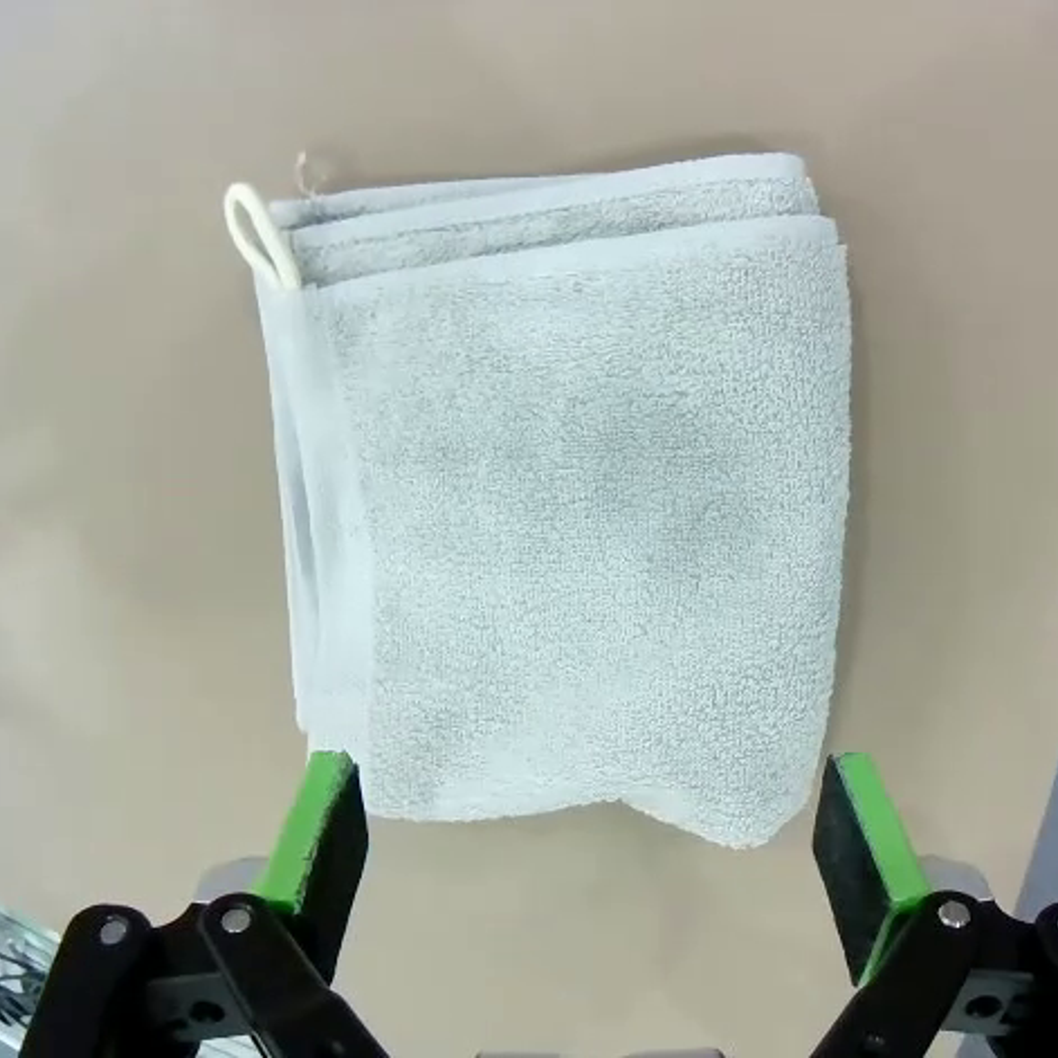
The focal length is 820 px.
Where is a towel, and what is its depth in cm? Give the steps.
Position in the image: (573, 497)
Edges: (533, 178), (570, 806)
Apparent size = sqrt((570 - 533)**2 + (806 - 178)**2) = 629 px
Real size ~ 17.5 cm
Distance from the camera = focal length * real size / apparent size = 820 * 17.5 / 629 = 22.8 cm
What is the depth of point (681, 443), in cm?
20.7
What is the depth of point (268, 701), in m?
0.290
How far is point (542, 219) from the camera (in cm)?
20.8
